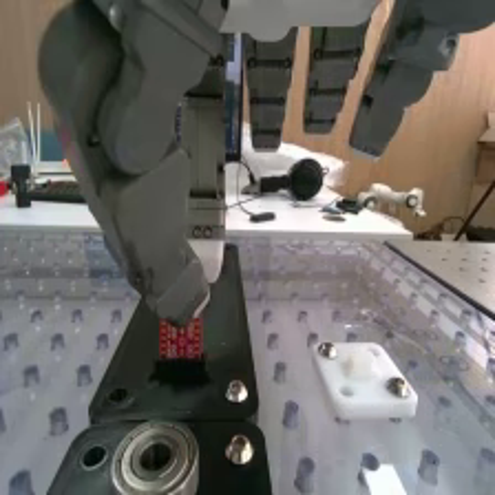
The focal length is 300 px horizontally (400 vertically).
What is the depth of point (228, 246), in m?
0.303
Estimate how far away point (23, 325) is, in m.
0.183
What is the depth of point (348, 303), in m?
0.229
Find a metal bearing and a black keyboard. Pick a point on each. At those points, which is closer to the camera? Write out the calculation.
Metal bearing: pixel (155, 458), depth ≈ 8.9 cm
Black keyboard: pixel (60, 191), depth ≈ 82.1 cm
Depths: 8.9 < 82.1
Closer to the camera: metal bearing
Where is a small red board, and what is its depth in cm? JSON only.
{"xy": [186, 343], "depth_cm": 14.1}
